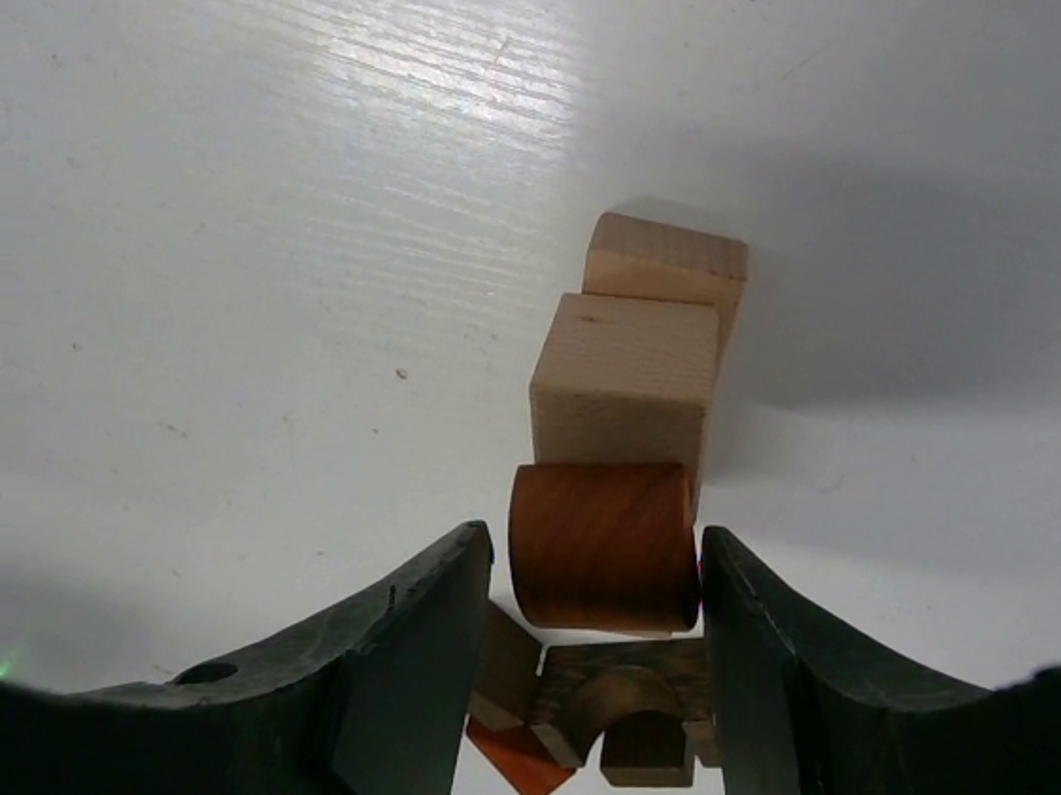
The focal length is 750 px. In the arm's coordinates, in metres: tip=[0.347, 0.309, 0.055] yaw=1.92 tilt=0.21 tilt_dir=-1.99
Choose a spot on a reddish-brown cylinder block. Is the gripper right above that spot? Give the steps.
Reddish-brown cylinder block: pixel (605, 558)
Spot straight below the gripper: (593, 541)
Offset right in the picture ~ 0.006 m
Offset up in the picture ~ 0.017 m (as if seen from straight overhead; perspective puts the point's pixel below the landing spot)
Picture right, in the arm's axes = (cos(yaw), sin(yaw)) = (cos(1.92), sin(1.92)) = (-0.342, 0.940)
Picture up, in the arm's axes = (-sin(yaw), cos(yaw)) = (-0.940, -0.342)
Move = offset right * picture right + offset up * picture up = 0.006 * (-0.342, 0.940) + 0.017 * (-0.940, -0.342) = (-0.018, 0.000) m
New position = tip + move = (0.347, 0.309) + (-0.018, 0.000) = (0.329, 0.309) m
Length of the move = sqrt((-0.018)**2 + 0.000**2) = 0.018 m
Lined up (within 0.02 m)? 0.018 < 0.02, so yes
